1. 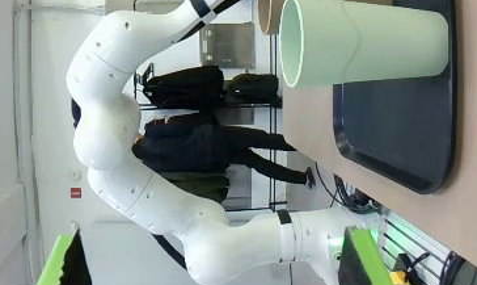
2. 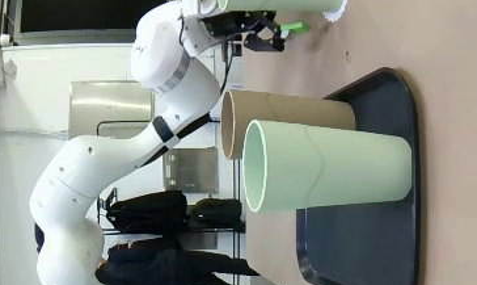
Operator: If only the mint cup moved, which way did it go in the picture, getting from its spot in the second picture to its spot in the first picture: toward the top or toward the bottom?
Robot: toward the top
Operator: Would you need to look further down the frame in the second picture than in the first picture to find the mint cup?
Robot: yes
